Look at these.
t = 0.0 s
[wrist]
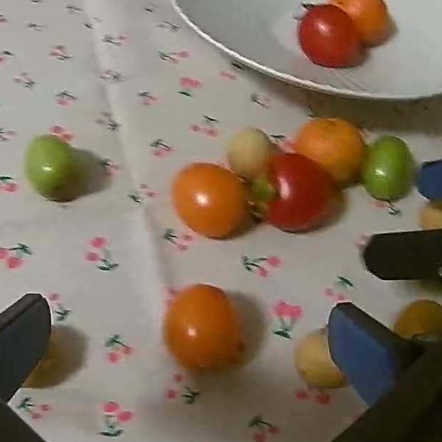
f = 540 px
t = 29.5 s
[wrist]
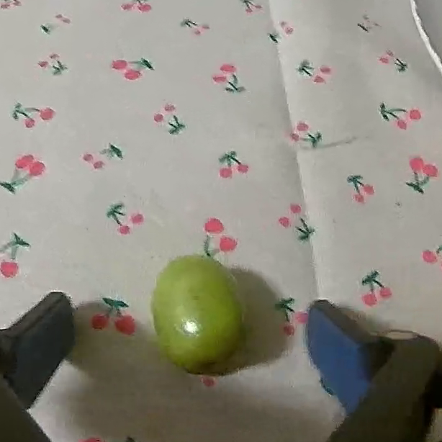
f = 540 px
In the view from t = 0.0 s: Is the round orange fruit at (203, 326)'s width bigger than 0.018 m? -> Yes
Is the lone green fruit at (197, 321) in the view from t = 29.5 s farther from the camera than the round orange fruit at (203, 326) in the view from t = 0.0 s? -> No
